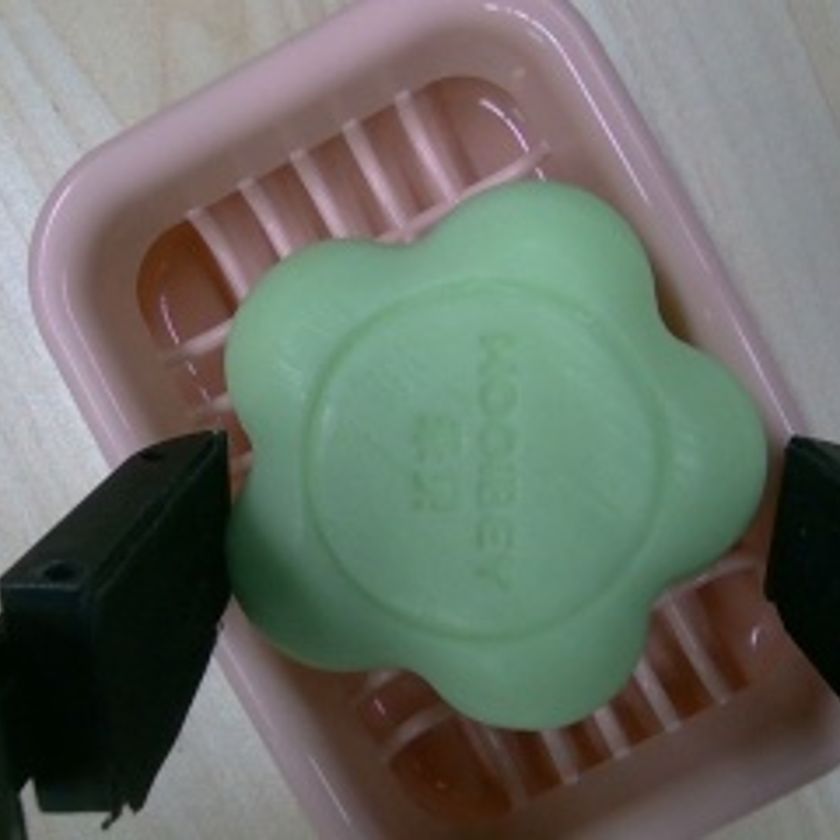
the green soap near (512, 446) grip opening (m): 0.053
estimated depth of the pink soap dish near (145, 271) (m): 0.110
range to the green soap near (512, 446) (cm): 8.1
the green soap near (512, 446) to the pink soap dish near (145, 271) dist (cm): 6.3
